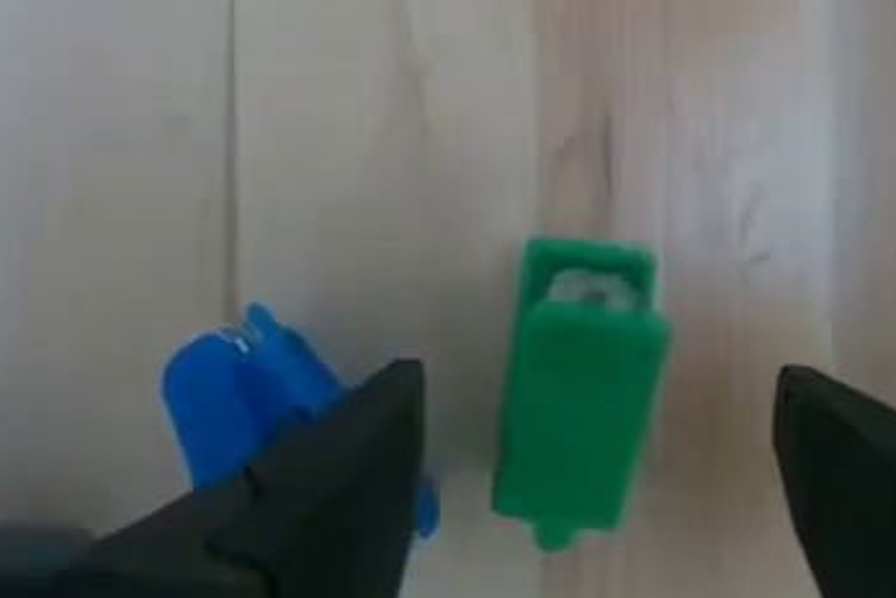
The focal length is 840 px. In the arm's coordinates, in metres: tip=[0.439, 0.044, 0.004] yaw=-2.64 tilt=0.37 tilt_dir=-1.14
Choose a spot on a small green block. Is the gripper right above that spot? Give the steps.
Small green block: pixel (588, 328)
Where the gripper would land: (607, 397)
Offset right in the image ~ -0.004 m
Offset up in the image ~ 0.010 m
Image right, in the arm's axes = (cos(yaw), sin(yaw)) = (cos(-2.64), sin(-2.64)) = (-0.877, -0.481)
Image up, in the arm's axes = (-sin(yaw), cos(yaw)) = (0.481, -0.877)
Move = offset right * image right + offset up * image up = -0.004 * (-0.877, -0.481) + 0.010 * (0.481, -0.877) = (0.008, -0.007) m
New position = tip + move = (0.439, 0.044) + (0.008, -0.007) = (0.447, 0.037) m
Length of the move = sqrt(0.008**2 + (-0.007)**2) = 0.011 m
Lined up (within 0.02 m)? 0.011 < 0.02, so yes
